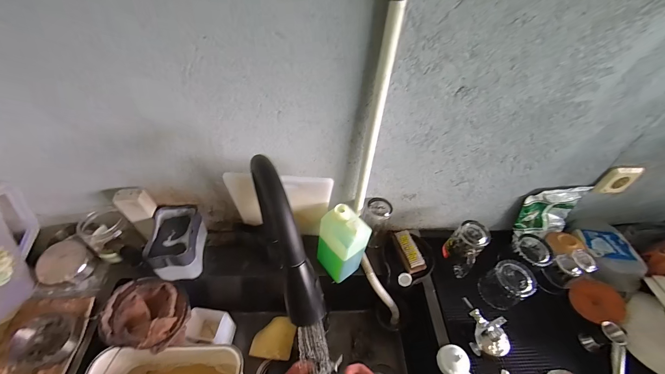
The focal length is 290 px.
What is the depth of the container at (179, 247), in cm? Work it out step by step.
Edges: (175, 205), (175, 280)
Physical size ~ 16.8 cm
Size in pixels = 280 - 205 = 75 px
Distance = focal length * physical size / size in pixels = 290 * 16.8 / 75 = 65.0 cm
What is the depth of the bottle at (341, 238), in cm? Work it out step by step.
Edges: (319, 263), (363, 220)
Physical size ~ 13.3 cm
Size in pixels = sqrt((363 - 319)**2 + (263 - 220)**2) = 62 px
Distance = focal length * physical size / size in pixels = 290 * 13.3 / 62 = 62.2 cm
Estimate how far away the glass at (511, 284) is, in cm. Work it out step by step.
Edges: (481, 298), (530, 269)
Physical size ~ 12.9 cm
Size in pixels = sqrt((530 - 481)**2 + (298 - 269)**2) = 57 px
Distance = focal length * physical size / size in pixels = 290 * 12.9 / 57 = 65.6 cm
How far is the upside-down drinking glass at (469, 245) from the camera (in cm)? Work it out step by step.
Edges: (488, 229), (455, 277)
Physical size ~ 13.7 cm
Size in pixels = sqrt((488 - 455)**2 + (277 - 229)**2) = 58 px
Distance = focal length * physical size / size in pixels = 290 * 13.7 / 58 = 68.5 cm
